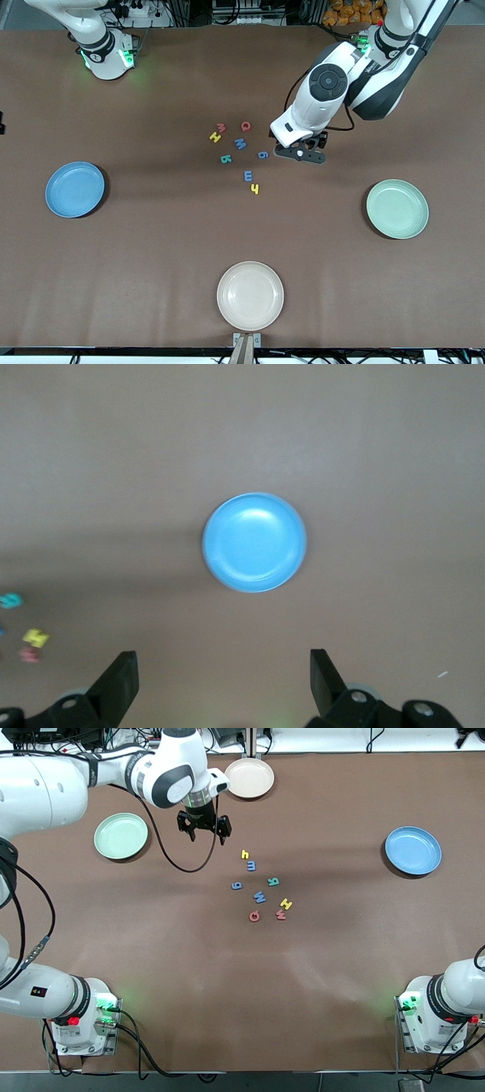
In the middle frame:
- Say whether the arm needs to shift left or right to align with the blue plate at pixel (254, 542). Tell me briefly.
- Easy: right.
- Vertically, in the gripper's view, how far is the blue plate at pixel (254, 542) from the jaws' center line? Answer in a sentence.
- I'd say 0.019 m up.
